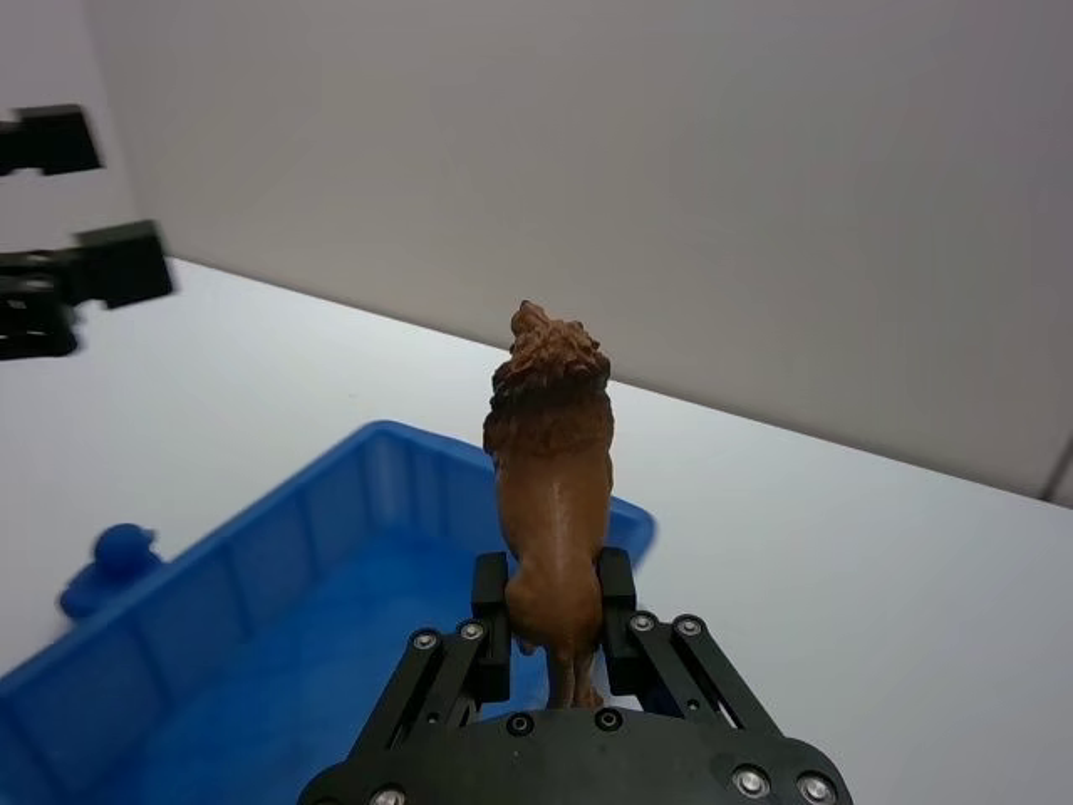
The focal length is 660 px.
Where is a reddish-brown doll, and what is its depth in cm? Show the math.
Pixel: (549, 451)
Edge pixels: (498, 504), (609, 504)
Span in the image = 609 − 498 = 111 px
True span ≈ 2.8 cm
Depth = focal length × true span / span in the image = 660 × 2.8 / 111 = 16.6 cm
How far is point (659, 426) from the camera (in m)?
0.52
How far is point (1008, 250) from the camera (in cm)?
40.5
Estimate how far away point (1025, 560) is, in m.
0.41
